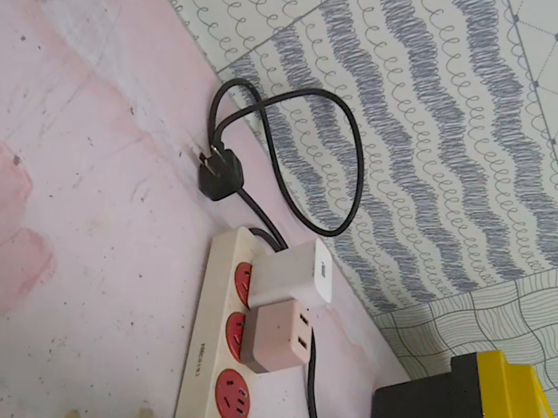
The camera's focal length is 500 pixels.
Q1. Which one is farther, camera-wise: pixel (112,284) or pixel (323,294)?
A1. pixel (323,294)

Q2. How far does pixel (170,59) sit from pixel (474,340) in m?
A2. 0.585

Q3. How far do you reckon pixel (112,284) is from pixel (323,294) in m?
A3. 0.150

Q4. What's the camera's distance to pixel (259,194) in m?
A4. 0.549

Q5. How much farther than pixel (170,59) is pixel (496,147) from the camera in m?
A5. 0.121

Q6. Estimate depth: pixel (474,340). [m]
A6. 0.779

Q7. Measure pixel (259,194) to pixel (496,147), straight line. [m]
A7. 0.267

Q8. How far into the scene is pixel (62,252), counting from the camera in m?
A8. 0.293

